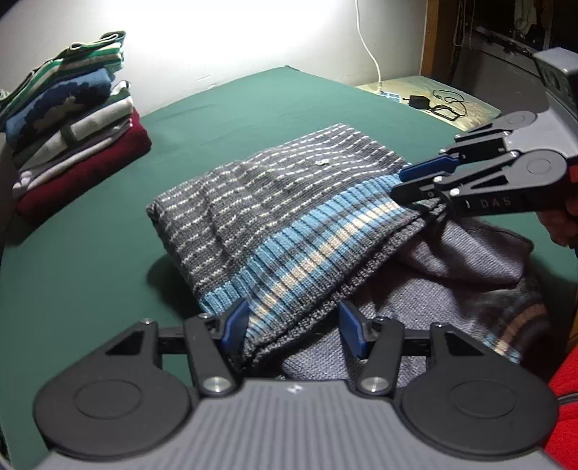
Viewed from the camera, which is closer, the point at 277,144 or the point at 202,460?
the point at 202,460

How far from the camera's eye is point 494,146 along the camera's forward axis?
168 millimetres

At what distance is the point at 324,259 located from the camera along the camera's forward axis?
0.163 metres

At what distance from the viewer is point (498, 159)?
0.474 feet

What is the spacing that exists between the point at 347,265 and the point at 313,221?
0.127 ft

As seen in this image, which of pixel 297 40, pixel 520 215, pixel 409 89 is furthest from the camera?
pixel 409 89

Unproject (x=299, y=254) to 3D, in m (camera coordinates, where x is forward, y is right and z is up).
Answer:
(0.166, 0.001, -0.008)

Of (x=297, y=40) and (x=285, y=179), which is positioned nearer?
(x=285, y=179)

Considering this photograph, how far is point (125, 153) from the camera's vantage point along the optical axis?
344 millimetres

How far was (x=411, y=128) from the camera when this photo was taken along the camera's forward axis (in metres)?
0.384

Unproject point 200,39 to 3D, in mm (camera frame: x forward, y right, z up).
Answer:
(484, -233, 487)

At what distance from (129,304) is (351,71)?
102.3 centimetres

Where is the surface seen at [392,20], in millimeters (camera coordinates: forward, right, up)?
(802, 404, 936)

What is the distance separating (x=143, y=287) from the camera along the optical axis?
20.8cm

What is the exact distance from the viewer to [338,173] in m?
0.216

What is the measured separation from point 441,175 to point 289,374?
6.85 inches

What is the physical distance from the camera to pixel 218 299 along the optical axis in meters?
0.165

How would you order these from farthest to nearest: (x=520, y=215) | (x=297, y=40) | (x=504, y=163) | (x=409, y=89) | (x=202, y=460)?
(x=409, y=89), (x=297, y=40), (x=520, y=215), (x=504, y=163), (x=202, y=460)

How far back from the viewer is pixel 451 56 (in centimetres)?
111.5

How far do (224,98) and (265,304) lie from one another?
1.679 ft

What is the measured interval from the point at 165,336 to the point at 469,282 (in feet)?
0.702

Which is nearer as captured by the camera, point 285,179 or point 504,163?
point 504,163

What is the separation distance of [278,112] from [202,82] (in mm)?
298
